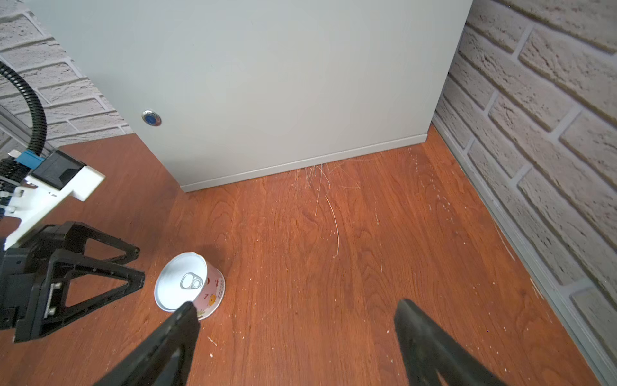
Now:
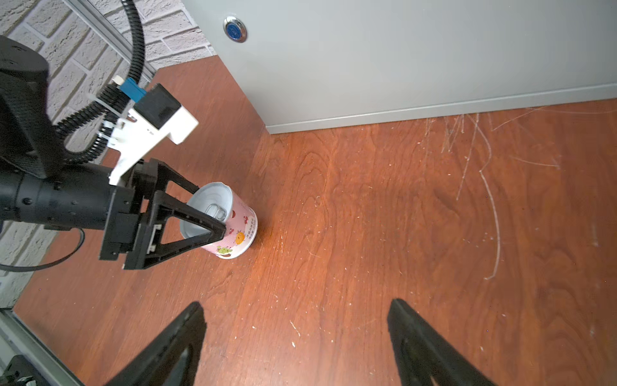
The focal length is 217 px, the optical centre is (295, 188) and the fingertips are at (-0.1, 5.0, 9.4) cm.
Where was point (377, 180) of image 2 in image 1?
[268, 212]
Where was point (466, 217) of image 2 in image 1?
[320, 224]
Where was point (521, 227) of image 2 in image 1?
[347, 223]
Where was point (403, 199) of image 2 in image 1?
[285, 221]
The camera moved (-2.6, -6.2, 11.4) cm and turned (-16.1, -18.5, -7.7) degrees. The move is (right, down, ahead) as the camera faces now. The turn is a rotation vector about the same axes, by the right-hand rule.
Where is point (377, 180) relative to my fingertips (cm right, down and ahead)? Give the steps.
Same point in image 1: (268, 212)
Lens distortion: small
With the camera's turn undone = (268, 212) rotated by (16.1, 18.5, 7.7) degrees = (340, 151)
Shift in x = 340 - 377 = -37 px
Pixels from centre = 340 - 295 = 45 px
Depth = (focal length * move right - pixels from centre * move ahead) / shift = (217 * (-2.6) - 45 * 11.4) / (-37) = (-564.2 - 513) / (-37) = -1077.2 / (-37) = 29.1 cm
Right of the camera = (x - centre x) * depth / focal length = (377 - 295) * 29.1 / 217 = 11.0 cm
Down from the camera = (y - centre y) * depth / focal length = (180 - 188) * 29.1 / 217 = -1.1 cm
From the fingertips = (right, down, depth) - fingertips = (11.0, -1.1, 29.1) - (-0.1, 5.0, 9.4) = (11.1, -6.1, 19.7) cm
Between the fingers? no
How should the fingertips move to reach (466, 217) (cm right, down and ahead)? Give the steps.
Same point in image 1: (320, 224)
Lens distortion: small
With the camera's turn undone = (320, 224) rotated by (16.1, 18.5, 7.7) degrees = (395, 171)
Shift in x = 395 - 466 = -71 px
Pixels from centre = 395 - 295 = 100 px
Depth = (focal length * move right - pixels from centre * move ahead) / shift = (217 * (-2.6) - 100 * 11.4) / (-71) = (-564.2 - 1140) / (-71) = -1704.2 / (-71) = 24.0 cm
Right of the camera ≈ 19.0 cm
Down from the camera ≈ 3.0 cm
From the fingertips = (right, down, depth) - fingertips = (19.0, 3.0, 24.0) - (-0.1, 5.0, 9.4) = (19.1, -2.0, 14.6) cm
Between the fingers? no
